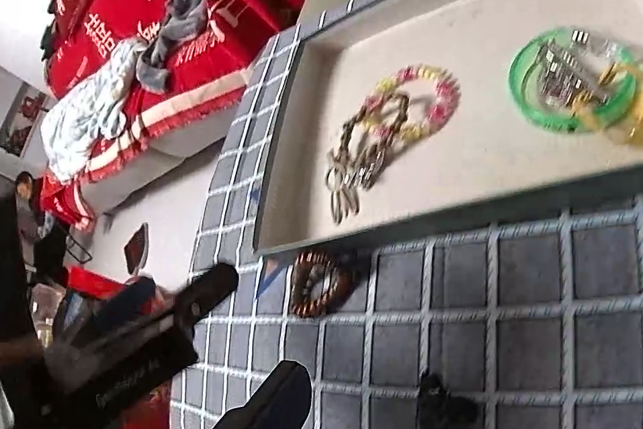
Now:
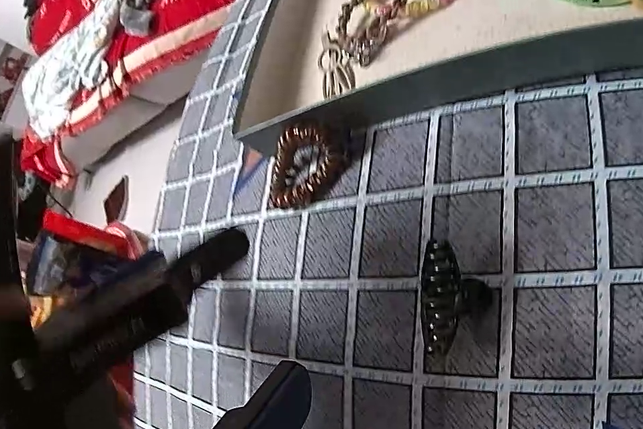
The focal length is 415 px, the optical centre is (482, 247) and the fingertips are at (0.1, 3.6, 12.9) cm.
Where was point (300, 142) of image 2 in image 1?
[314, 263]
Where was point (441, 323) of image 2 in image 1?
out of view
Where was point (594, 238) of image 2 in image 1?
[561, 364]
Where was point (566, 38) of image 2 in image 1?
[536, 190]
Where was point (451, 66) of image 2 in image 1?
[439, 213]
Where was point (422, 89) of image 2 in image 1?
[416, 225]
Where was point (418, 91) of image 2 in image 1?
[413, 226]
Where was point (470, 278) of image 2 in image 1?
[459, 395]
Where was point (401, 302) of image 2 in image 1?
[405, 409]
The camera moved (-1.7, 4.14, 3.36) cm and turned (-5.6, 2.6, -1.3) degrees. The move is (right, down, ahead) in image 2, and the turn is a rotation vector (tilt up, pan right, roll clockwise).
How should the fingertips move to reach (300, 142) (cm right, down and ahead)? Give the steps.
Same point in image 1: (314, 263)
Lens distortion: too large to triangulate
Depth: about 20.2 cm
Right of the camera: about -9.8 cm
Down from the camera: about -5.6 cm
Offset = (right, down, depth) - fingertips = (-9.8, -5.6, 20.2) - (0.1, 3.6, 12.9) = (-9.9, -9.2, 7.3) cm
Between the fingers? no
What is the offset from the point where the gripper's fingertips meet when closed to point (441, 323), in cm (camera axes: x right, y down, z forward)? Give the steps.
Same point in image 1: out of view, so can't triangulate
Depth: about 15.3 cm
Right of the camera = (x - centre x) * depth / focal length = (441 - 482) * 15.3 / 415 = -1.5 cm
Down from the camera = (y - centre y) * depth / focal length = (323 - 247) * 15.3 / 415 = 2.8 cm
Offset = (right, down, depth) - fingertips = (-1.5, 2.8, 15.3) - (0.1, 3.6, 12.9) = (-1.6, -0.8, 2.4) cm
Between the fingers? no
